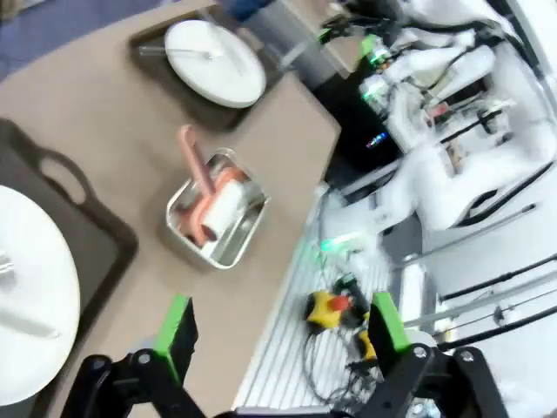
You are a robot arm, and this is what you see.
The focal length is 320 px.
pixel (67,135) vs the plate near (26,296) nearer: plate near (26,296)
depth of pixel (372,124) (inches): 69
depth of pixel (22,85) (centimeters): 34
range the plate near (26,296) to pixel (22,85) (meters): 0.32
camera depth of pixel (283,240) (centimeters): 61
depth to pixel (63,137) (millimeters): 378
